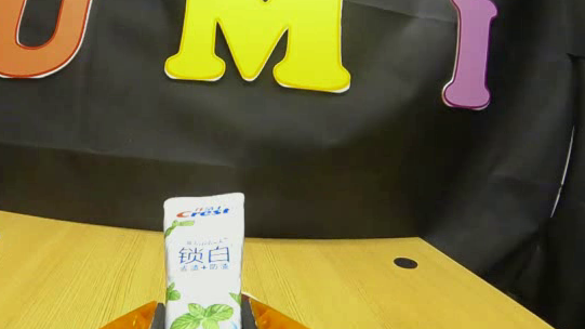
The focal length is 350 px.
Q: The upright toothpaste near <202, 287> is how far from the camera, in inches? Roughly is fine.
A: 5 inches.
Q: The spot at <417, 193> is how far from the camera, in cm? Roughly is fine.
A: 75 centimeters.
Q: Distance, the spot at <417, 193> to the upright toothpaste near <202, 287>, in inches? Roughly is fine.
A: 28 inches.
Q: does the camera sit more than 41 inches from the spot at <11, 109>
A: No.
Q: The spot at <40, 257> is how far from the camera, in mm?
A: 424 millimeters.
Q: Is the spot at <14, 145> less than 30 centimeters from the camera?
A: No.
